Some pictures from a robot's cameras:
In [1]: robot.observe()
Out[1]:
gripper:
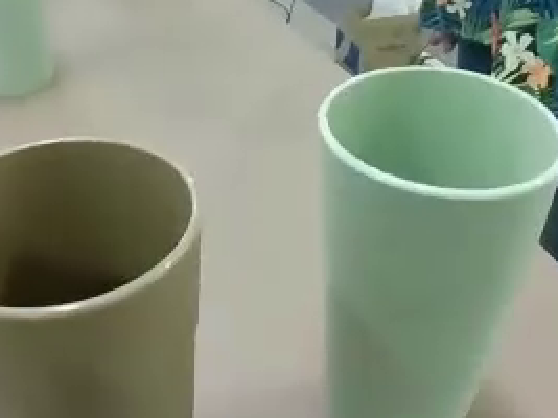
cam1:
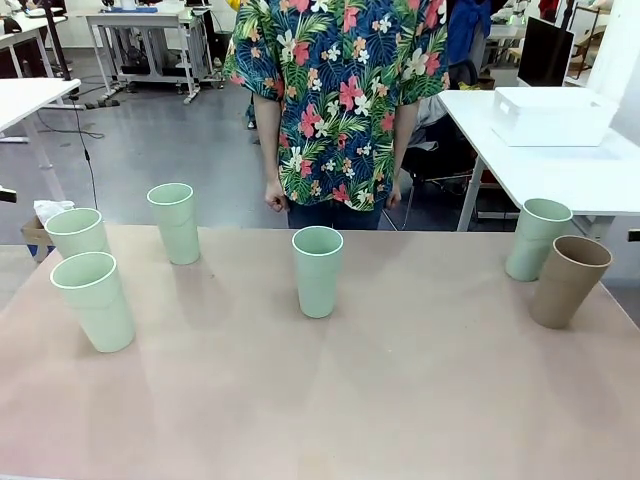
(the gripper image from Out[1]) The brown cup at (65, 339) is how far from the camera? Depth: 186 millimetres.
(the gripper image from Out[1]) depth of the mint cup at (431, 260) The camera is 241 millimetres from the mint cup at (431, 260).
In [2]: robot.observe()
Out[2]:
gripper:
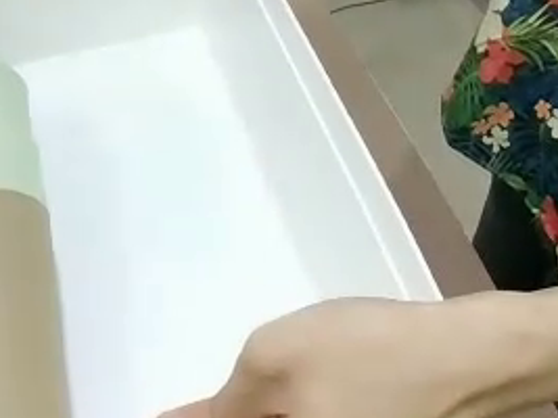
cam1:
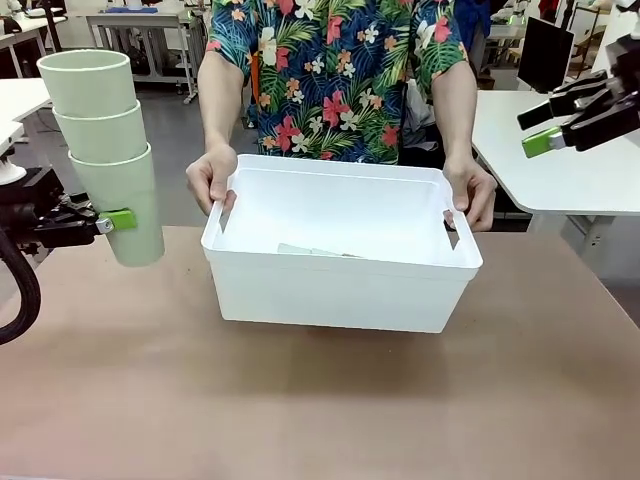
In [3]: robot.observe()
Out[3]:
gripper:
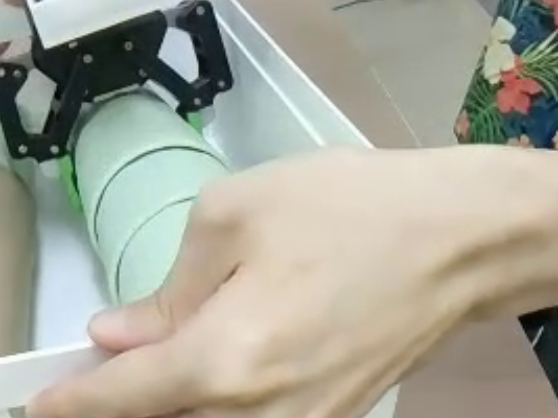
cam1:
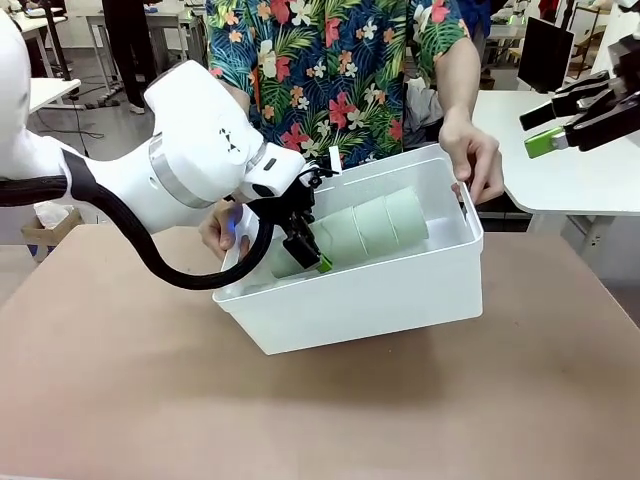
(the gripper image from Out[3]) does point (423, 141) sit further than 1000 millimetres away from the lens Yes.
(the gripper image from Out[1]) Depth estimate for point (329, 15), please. 3129 millimetres, roughly.
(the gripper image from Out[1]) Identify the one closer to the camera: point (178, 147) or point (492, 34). Point (178, 147) is closer.
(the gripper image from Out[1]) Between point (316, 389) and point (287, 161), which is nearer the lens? Pretty sure it's point (316, 389).
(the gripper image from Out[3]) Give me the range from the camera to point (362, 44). Its depth is about 2185 millimetres.
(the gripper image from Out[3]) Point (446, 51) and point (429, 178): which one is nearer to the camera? Going with point (429, 178).
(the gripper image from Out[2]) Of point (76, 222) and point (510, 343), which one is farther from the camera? I'd go with point (76, 222).
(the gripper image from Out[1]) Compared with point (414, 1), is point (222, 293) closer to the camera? Yes.
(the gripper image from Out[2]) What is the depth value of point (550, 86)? It's 648 millimetres away.
